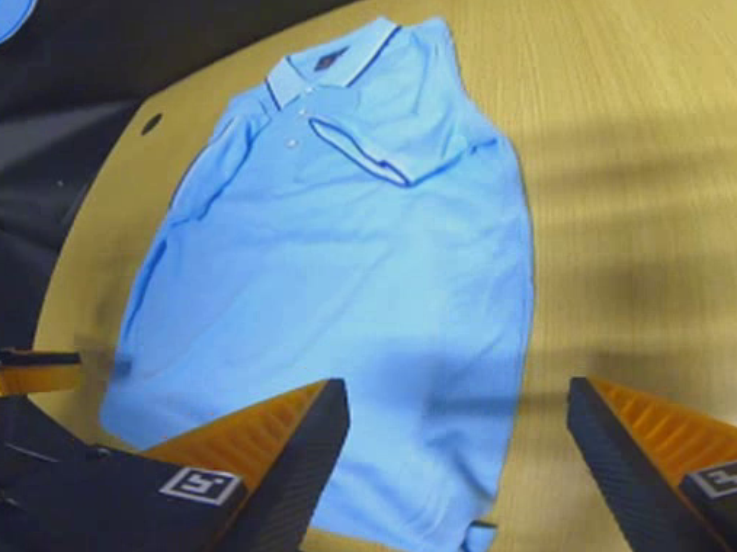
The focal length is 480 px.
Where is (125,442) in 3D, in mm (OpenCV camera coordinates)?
(-224, 177, 358)

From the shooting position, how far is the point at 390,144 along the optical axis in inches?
13.41

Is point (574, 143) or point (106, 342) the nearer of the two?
point (574, 143)

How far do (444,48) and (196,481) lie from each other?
410 millimetres

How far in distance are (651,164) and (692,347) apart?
0.136m

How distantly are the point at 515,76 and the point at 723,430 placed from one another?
1.139 ft

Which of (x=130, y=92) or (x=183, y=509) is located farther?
(x=130, y=92)

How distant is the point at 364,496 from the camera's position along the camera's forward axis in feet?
0.789

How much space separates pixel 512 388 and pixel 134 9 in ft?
2.322

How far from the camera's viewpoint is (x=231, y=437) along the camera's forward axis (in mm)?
114

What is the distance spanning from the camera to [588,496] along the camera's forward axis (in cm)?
18.9

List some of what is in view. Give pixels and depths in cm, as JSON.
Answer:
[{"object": "shirt", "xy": [345, 282], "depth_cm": 31.8}]

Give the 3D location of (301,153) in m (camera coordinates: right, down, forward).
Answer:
(-0.064, -0.125, 0.411)

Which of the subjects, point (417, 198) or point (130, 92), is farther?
point (130, 92)

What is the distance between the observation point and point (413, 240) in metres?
0.305

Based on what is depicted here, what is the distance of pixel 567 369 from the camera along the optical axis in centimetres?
22.4

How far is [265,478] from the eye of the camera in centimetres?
9.5

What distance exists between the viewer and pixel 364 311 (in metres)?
0.300
